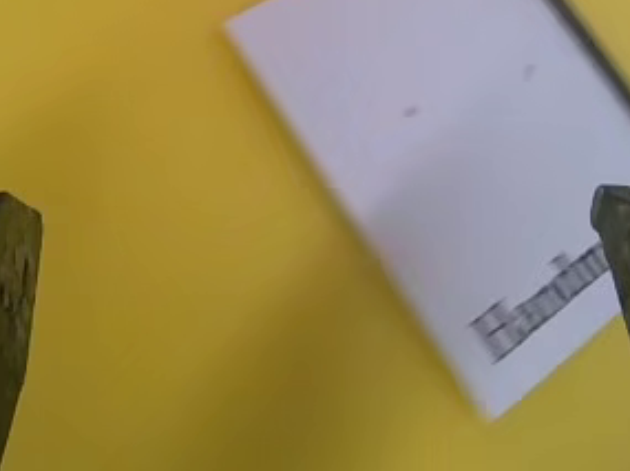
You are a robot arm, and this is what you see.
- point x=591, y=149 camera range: 18.1 cm
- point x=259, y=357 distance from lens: 14.9 cm
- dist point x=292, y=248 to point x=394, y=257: 1.8 cm
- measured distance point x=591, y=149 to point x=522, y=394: 5.2 cm
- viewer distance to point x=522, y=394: 16.5 cm
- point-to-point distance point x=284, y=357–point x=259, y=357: 0.4 cm
